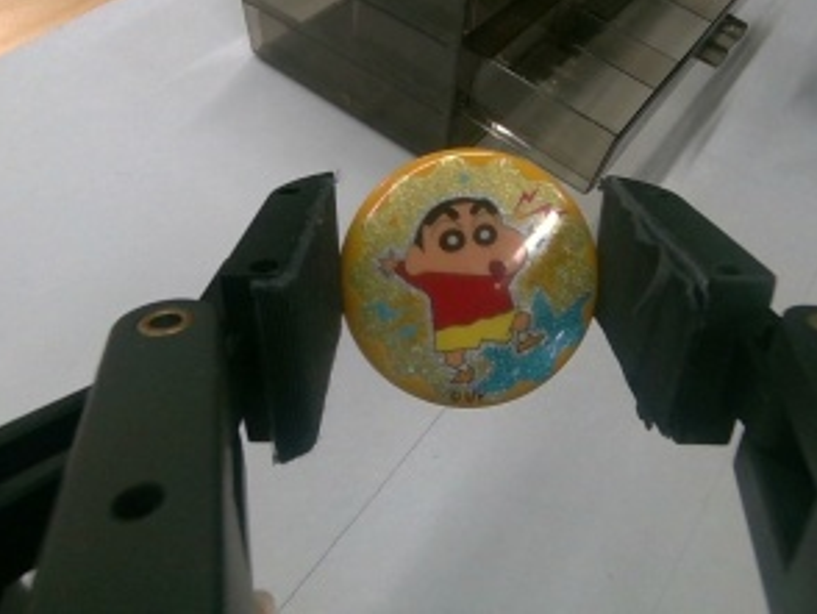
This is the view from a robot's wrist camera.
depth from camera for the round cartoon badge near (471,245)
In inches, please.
3.5 inches
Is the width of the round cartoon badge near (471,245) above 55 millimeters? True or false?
false
